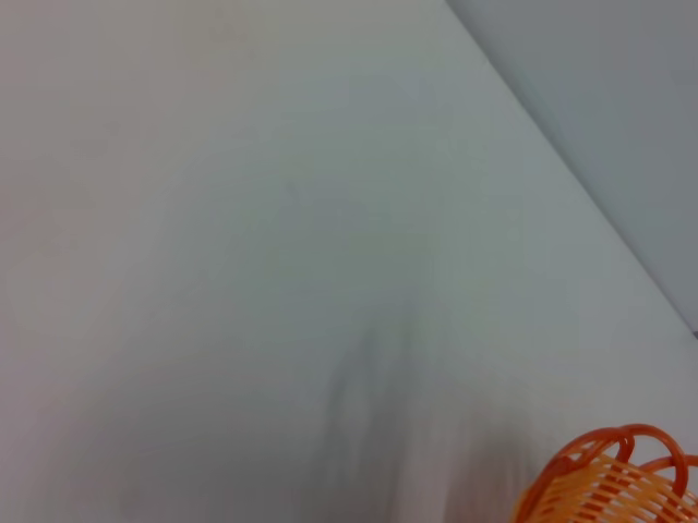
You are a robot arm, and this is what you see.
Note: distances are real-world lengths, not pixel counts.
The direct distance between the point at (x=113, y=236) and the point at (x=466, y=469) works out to 16.1 cm.
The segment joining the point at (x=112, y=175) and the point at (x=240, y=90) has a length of 7.1 cm.
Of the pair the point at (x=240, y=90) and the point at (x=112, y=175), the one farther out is the point at (x=240, y=90).
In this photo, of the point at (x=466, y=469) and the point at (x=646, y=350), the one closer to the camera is the point at (x=466, y=469).
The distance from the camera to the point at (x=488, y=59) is 43.3 cm.
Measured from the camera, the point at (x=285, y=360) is 20.4 cm away.
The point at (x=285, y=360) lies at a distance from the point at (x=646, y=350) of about 36.8 cm.
